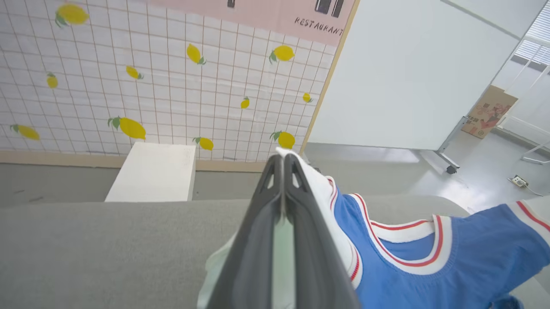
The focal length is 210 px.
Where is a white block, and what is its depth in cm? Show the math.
Pixel: (154, 171)
Edges: (119, 171), (194, 171)
Size in the image = 194 - 119 = 75 px
True size ≈ 23.6 cm
Distance = focal length × true size / size in the image = 210 × 23.6 / 75 = 66.1 cm
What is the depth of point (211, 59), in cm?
66.3
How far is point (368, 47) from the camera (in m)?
0.949
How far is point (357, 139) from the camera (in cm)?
128.6
